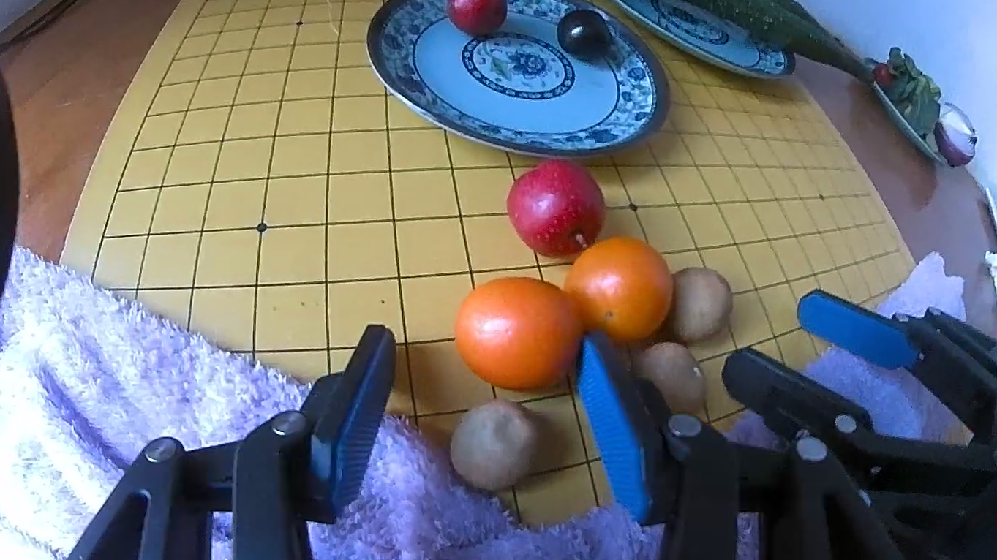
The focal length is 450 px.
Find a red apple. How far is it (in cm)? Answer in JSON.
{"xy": [556, 207], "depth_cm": 13.4}
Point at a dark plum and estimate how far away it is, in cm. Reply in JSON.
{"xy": [584, 34], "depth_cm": 20.6}
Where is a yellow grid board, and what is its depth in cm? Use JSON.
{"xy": [245, 191], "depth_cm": 14.9}
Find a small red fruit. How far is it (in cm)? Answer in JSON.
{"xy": [477, 4], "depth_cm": 19.8}
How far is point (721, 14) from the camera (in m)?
0.264
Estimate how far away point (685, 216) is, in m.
0.177
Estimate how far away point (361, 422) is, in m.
0.085
